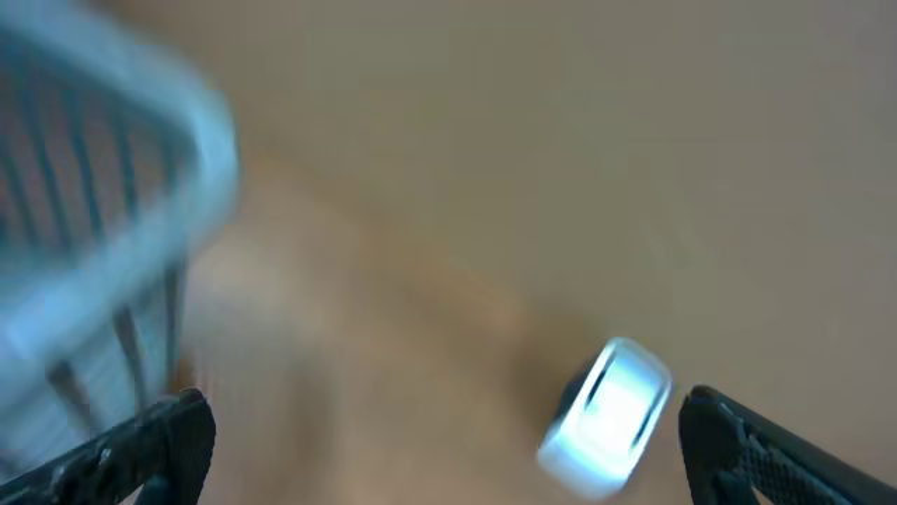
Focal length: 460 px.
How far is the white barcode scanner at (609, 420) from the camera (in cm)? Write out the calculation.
Physical span: about 9.5 cm
Endpoints: (575, 397), (647, 445)
Span in the image = sqrt((647 - 575)^2 + (445 - 397)^2) = 87 px
Distance from the camera = focal length * physical span / span in the image = 460 * 9.5 / 87 = 50.2 cm
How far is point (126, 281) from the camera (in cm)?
19.3
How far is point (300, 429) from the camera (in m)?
0.45
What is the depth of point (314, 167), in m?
0.61
